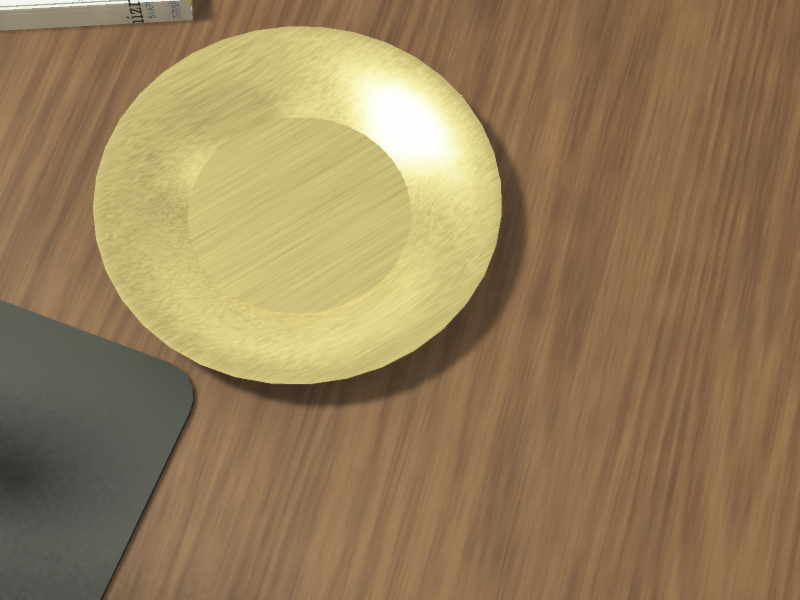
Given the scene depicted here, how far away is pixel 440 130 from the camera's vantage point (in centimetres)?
57.4

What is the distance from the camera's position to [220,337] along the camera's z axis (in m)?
0.54

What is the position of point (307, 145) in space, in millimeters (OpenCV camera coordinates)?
(-34, -56, 581)

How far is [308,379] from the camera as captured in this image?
0.53m

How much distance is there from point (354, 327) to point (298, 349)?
2.1 centimetres

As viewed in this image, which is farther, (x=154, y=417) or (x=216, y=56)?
(x=216, y=56)

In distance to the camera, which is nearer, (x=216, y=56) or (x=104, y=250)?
(x=104, y=250)

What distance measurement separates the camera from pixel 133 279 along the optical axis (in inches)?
21.42

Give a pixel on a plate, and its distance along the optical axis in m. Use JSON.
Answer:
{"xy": [297, 205], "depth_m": 0.570}

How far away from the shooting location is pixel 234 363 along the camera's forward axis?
20.89 inches

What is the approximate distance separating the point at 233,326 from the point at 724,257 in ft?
0.58

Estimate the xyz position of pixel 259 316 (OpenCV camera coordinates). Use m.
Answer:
(-0.049, 0.006, 0.549)

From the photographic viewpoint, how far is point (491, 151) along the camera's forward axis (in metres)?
0.57

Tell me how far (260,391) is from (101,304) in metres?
0.07

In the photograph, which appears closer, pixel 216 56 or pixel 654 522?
pixel 654 522

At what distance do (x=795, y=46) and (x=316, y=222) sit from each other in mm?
198

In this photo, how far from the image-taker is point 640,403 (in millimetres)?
544

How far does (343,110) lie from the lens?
0.58m
